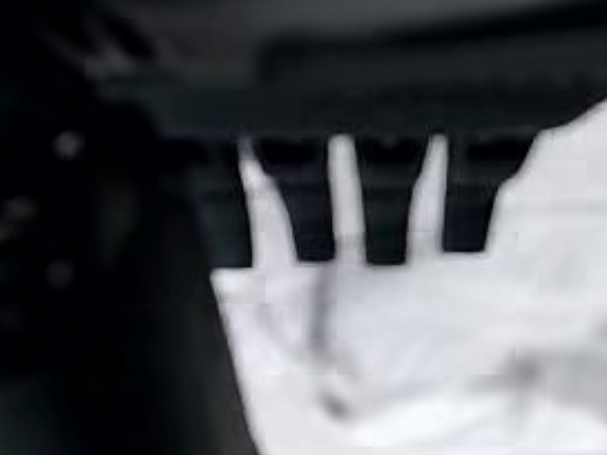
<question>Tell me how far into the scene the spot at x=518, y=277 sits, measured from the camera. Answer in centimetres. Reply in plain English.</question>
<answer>The spot at x=518, y=277 is at a depth of 34.3 centimetres.</answer>
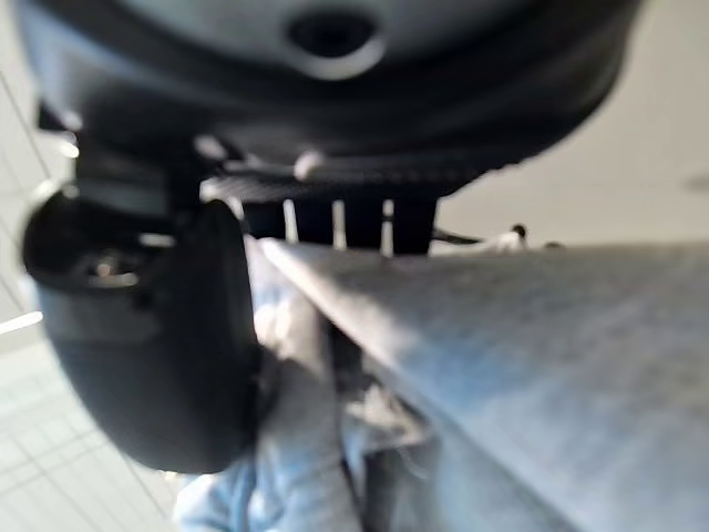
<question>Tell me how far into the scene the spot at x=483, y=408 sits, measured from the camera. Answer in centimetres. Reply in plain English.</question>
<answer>The spot at x=483, y=408 is at a depth of 6.6 centimetres.</answer>
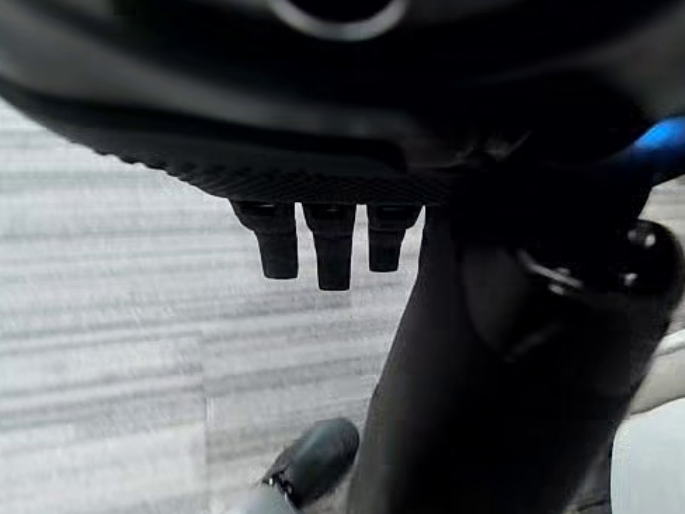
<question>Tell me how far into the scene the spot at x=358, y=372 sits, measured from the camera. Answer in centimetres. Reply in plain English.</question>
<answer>The spot at x=358, y=372 is at a depth of 56.9 centimetres.</answer>
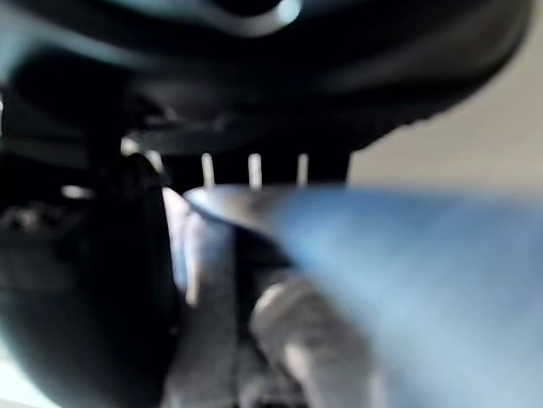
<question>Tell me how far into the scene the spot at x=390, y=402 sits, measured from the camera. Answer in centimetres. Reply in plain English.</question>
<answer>The spot at x=390, y=402 is at a depth of 6.7 centimetres.</answer>
